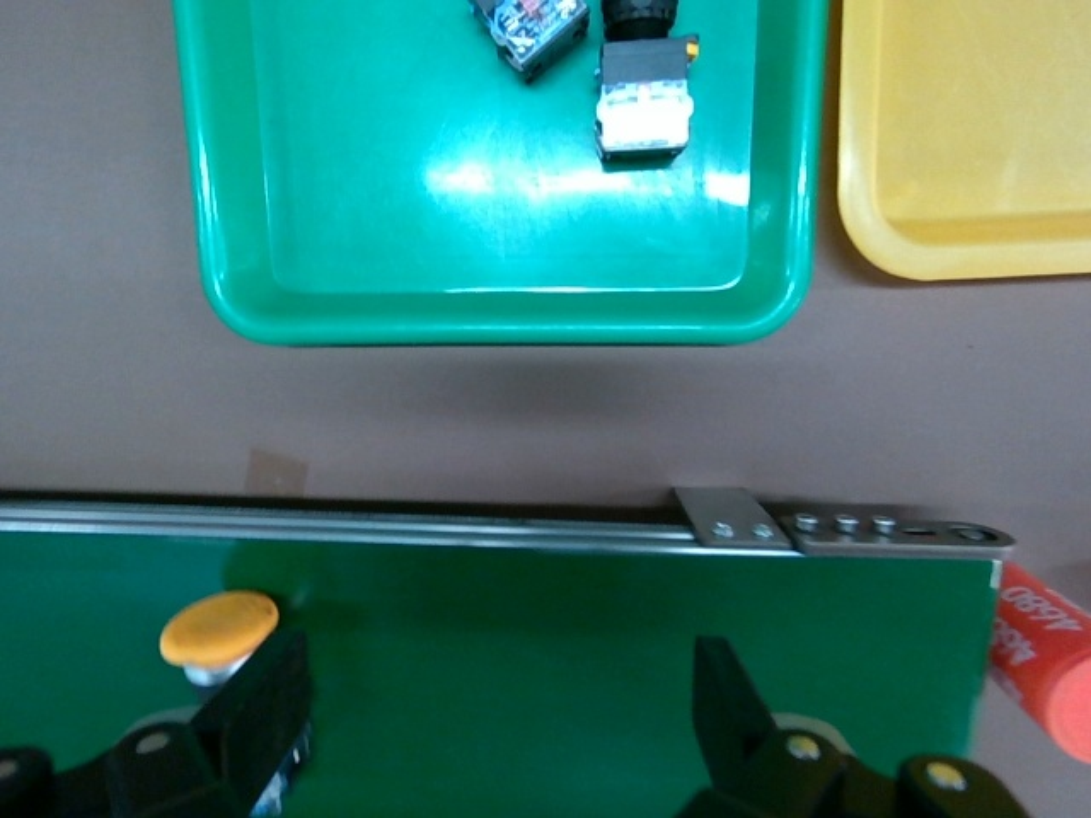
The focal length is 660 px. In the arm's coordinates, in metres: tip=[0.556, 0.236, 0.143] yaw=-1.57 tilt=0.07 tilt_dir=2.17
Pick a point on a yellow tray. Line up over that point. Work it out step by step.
Yellow tray: pixel (964, 152)
Spot straight below the gripper: (533, 534)
Offset right in the image ≈ 0.178 m
Offset up in the image ≈ 0.146 m
Image right, in the arm's axes = (cos(yaw), sin(yaw)) = (cos(-1.57), sin(-1.57)) = (0.001, -1.000)
Image up, in the arm's axes = (-sin(yaw), cos(yaw)) = (1.000, 0.001)
Move = offset right * image right + offset up * image up = 0.178 * (0.001, -1.000) + 0.146 * (1.000, 0.001) = (0.146, -0.178) m
New position = tip + move = (0.556, 0.236) + (0.146, -0.178) = (0.702, 0.058) m
Distance to move = sqrt(0.146^2 + (-0.178)^2) = 0.230 m
Lined up to begin with (within 0.02 m)? 0.230 >= 0.02, so no
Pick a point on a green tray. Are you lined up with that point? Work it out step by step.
Green tray: pixel (396, 195)
Spot straight below the gripper: (533, 534)
Offset right in the image ≈ -0.063 m
Offset up in the image ≈ 0.134 m
Image right, in the arm's axes = (cos(yaw), sin(yaw)) = (cos(-1.57), sin(-1.57)) = (0.001, -1.000)
Image up, in the arm's axes = (-sin(yaw), cos(yaw)) = (1.000, 0.001)
Move = offset right * image right + offset up * image up = -0.063 * (0.001, -1.000) + 0.134 * (1.000, 0.001) = (0.134, 0.063) m
New position = tip + move = (0.556, 0.236) + (0.134, 0.063) = (0.690, 0.299) m
Distance to move = sqrt(0.134^2 + 0.063^2) = 0.148 m
Lined up (within 0.02 m)? 0.148 >= 0.02, so no
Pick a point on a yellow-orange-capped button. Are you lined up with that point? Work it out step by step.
Yellow-orange-capped button: pixel (222, 629)
Spot straight below the gripper: (533, 534)
Offset right in the image ≈ -0.113 m
Offset up in the image ≈ -0.030 m
Image right, in the arm's axes = (cos(yaw), sin(yaw)) = (cos(-1.57), sin(-1.57)) = (0.001, -1.000)
Image up, in the arm's axes = (-sin(yaw), cos(yaw)) = (1.000, 0.001)
Move = offset right * image right + offset up * image up = -0.113 * (0.001, -1.000) + (-0.030) * (1.000, 0.001) = (-0.030, 0.113) m
New position = tip + move = (0.556, 0.236) + (-0.030, 0.113) = (0.526, 0.349) m
Distance to move = sqrt((-0.030)^2 + 0.113^2) = 0.117 m
Lined up (within 0.02 m)? 0.117 >= 0.02, so no
